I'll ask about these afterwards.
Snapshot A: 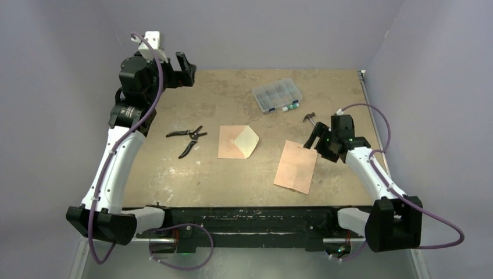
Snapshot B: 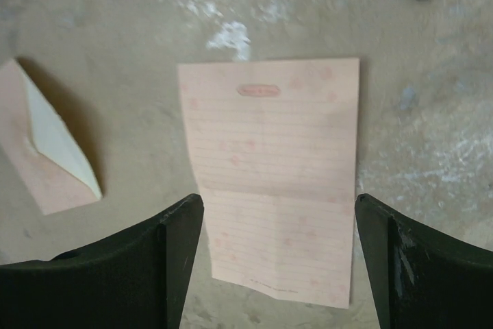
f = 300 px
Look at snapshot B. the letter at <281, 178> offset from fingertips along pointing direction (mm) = 76
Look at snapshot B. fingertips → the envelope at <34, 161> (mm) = 349
